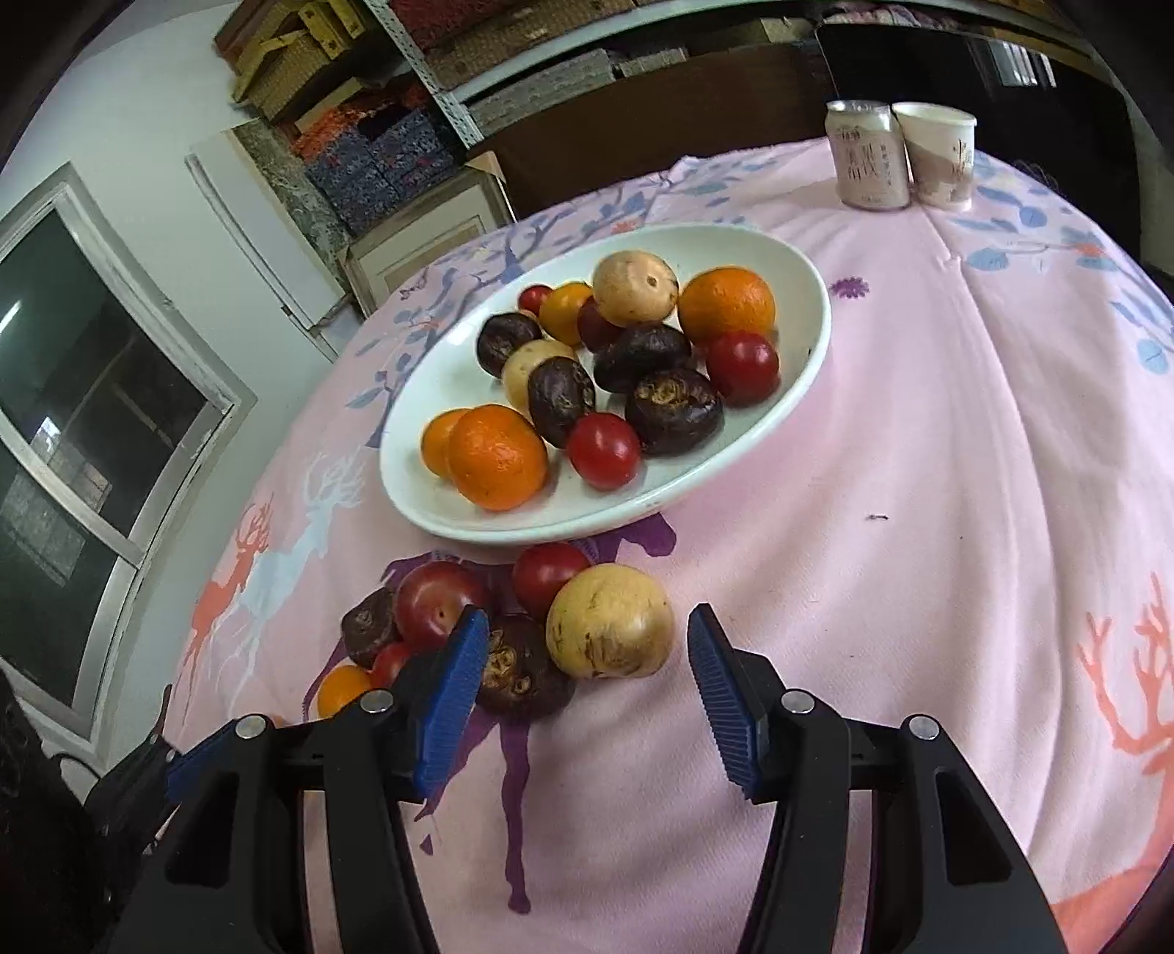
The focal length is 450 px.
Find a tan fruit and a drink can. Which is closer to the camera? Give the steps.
Tan fruit: pixel (608, 631), depth: about 12.5 cm
Drink can: pixel (863, 164), depth: about 22.4 cm
Compare the depths: 12.5 < 22.4
Answer: tan fruit
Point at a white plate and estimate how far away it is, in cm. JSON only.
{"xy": [806, 345], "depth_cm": 16.0}
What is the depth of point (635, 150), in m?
0.842
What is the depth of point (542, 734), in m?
0.148
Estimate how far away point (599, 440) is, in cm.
17.4
